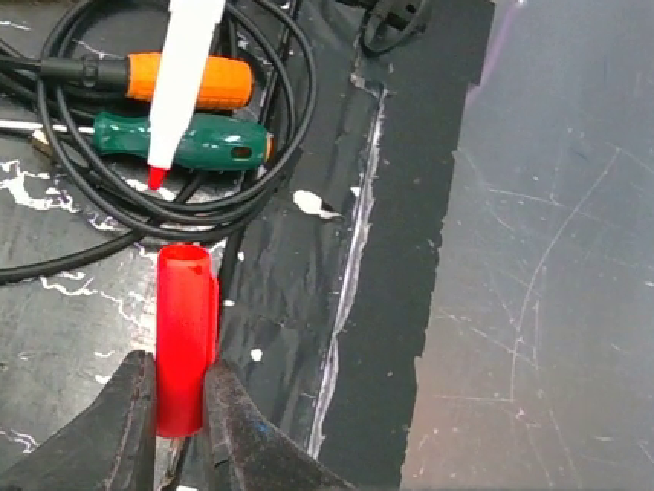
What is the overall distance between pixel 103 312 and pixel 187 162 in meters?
0.08

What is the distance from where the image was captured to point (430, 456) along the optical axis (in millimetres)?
372

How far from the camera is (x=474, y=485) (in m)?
0.38

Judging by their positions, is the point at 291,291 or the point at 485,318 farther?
the point at 485,318

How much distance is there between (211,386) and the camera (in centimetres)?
11.7

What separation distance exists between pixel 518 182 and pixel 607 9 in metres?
0.17

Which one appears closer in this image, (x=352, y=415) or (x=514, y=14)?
(x=352, y=415)

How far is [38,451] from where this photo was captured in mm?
81

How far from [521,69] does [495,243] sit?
124 millimetres

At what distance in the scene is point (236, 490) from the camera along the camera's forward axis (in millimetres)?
72

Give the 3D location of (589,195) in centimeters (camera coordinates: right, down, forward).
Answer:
(16.5, -3.2, 47.3)

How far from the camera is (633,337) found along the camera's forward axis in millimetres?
464

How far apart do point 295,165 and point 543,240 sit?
0.17m

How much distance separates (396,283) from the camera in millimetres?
386

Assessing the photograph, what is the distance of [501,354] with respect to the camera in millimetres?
411

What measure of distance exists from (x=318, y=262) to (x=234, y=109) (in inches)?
3.71

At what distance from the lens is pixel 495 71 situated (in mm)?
460

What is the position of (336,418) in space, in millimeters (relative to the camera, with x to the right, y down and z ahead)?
(4, 91, 350)

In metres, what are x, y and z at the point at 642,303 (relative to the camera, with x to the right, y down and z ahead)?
(0.199, 0.039, 0.474)

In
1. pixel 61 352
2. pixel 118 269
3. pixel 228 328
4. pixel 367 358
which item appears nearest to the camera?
pixel 61 352

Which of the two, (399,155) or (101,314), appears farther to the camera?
(399,155)

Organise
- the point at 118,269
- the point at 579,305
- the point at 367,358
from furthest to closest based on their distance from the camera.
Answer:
the point at 579,305
the point at 367,358
the point at 118,269

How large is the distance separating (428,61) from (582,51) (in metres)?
0.13
